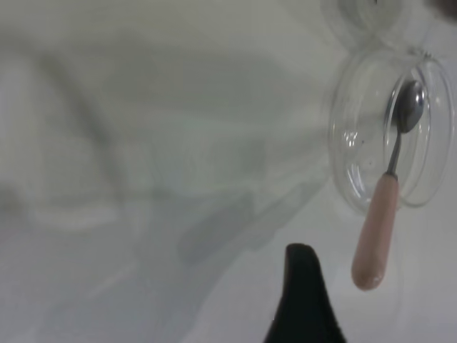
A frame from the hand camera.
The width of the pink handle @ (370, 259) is 10 millimeters.
